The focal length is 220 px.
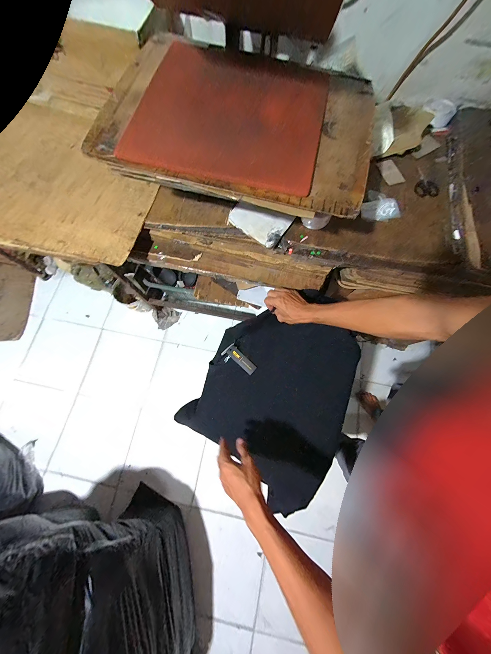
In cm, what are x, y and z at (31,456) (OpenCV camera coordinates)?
(-115.0, 69.7, 119.5)

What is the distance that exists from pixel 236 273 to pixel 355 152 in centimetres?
36.9

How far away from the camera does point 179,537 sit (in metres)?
1.04

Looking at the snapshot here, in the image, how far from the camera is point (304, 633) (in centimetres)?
28.0

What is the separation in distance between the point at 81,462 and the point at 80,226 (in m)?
1.25

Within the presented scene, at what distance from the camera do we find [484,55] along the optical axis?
0.59m

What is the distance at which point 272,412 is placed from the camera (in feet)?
2.08

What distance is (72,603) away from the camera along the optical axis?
61.8 cm

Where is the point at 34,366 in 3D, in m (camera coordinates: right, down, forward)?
(-1.287, 0.239, 1.358)

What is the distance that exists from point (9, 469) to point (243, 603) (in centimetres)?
134.6

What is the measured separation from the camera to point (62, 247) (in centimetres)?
57.4

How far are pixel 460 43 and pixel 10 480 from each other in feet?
7.69

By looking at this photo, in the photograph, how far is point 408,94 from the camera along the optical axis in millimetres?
716

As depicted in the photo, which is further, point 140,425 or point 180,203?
point 140,425

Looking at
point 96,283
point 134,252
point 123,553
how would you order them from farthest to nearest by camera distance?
1. point 96,283
2. point 134,252
3. point 123,553

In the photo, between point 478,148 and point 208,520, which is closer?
point 478,148

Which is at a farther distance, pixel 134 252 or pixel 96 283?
pixel 96 283

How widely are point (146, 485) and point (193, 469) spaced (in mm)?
247

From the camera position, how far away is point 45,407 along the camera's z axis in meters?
1.29

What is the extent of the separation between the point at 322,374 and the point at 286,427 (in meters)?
0.18

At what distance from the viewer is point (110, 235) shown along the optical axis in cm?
59.4

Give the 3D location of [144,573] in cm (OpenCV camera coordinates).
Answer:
(-35.3, 86.5, 78.0)

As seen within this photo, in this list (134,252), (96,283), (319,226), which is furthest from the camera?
(96,283)
